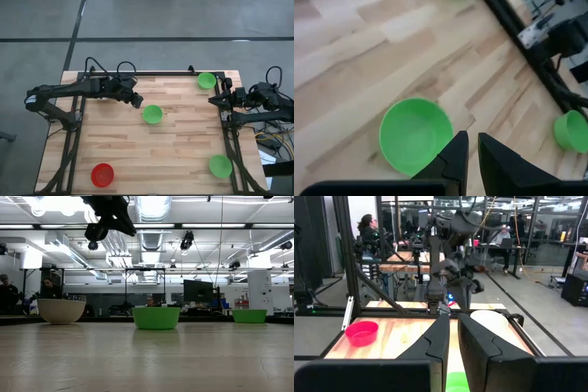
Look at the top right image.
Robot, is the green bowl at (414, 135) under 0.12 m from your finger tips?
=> no
